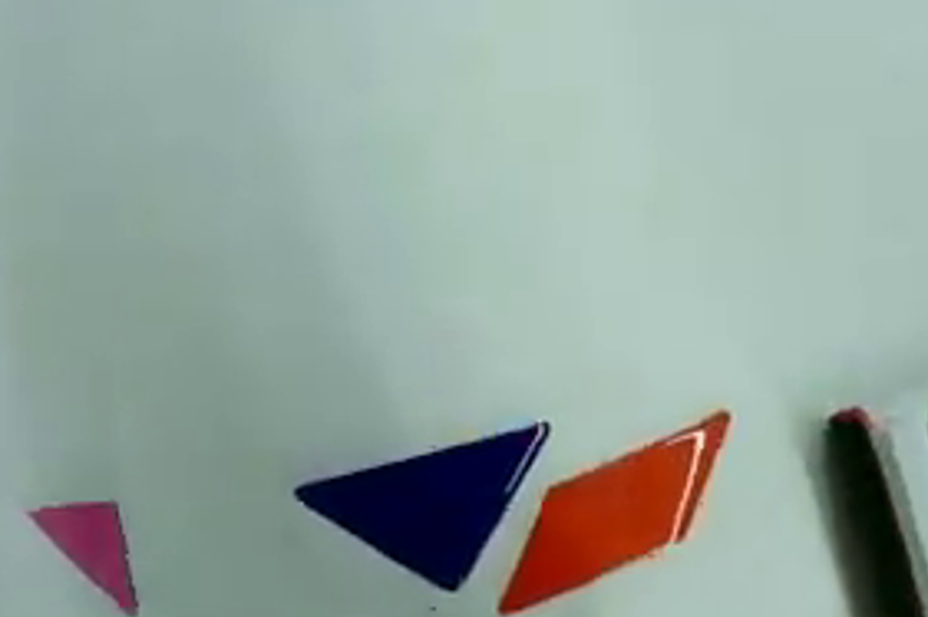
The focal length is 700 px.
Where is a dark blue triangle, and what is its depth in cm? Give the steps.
Position in the image: (427, 509)
Opposite edges: (421, 457), (455, 584)
Apparent span = √((455 - 421)² + (584 - 457)²) = 131 px
Real span ≈ 2.9 cm
Depth = focal length · real span / apparent span = 700 · 2.9 / 131 = 15.5 cm
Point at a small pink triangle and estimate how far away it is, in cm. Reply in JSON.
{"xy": [87, 539], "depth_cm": 15.1}
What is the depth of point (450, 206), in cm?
16.1
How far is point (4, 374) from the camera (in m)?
0.16
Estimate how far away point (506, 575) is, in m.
0.15
